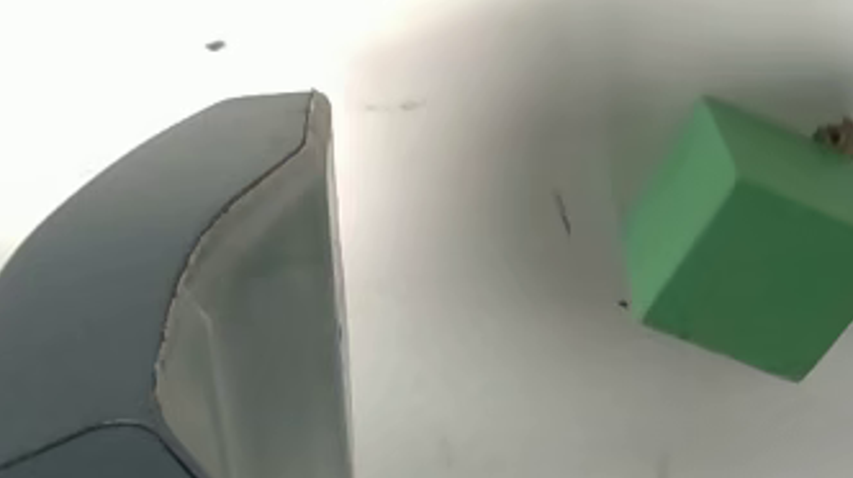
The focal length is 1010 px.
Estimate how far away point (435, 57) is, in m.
0.234
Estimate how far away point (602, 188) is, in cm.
24.6
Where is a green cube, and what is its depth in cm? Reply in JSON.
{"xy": [761, 235], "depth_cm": 20.2}
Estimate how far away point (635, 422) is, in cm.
28.2
